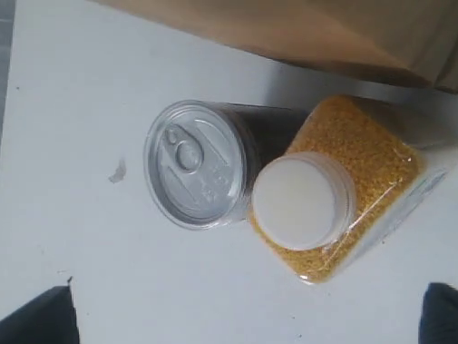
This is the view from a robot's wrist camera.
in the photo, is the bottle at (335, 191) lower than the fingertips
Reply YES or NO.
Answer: NO.
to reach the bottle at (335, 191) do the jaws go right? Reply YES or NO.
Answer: YES
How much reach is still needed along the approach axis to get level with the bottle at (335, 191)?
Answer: 59 millimeters forward.
